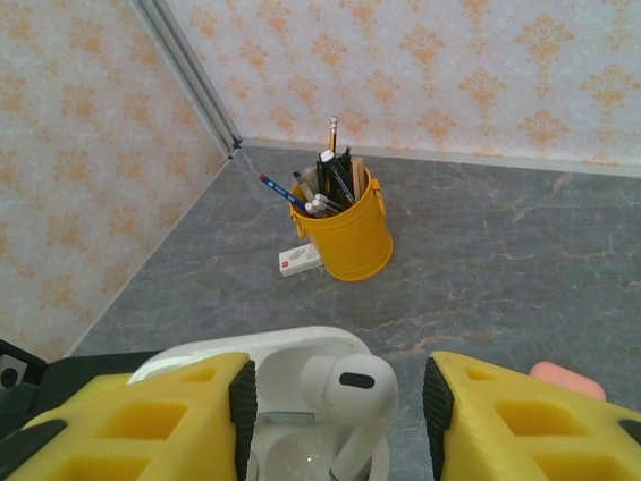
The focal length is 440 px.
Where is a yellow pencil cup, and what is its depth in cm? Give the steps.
Pixel: (352, 242)
Opposite edges: (316, 247), (385, 215)
Span in pixels = √((385 - 316)² + (247 - 215)²) = 76 px
Actual span ≈ 8.7 cm
Depth = focal length × actual span / span in pixels = 440 × 8.7 / 76 = 50.4 cm
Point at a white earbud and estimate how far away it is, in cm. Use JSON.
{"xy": [352, 389], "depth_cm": 10.1}
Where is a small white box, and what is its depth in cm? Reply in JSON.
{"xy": [302, 259], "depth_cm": 57.1}
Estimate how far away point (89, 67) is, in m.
0.651
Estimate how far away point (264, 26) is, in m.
0.659
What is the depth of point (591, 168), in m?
0.564
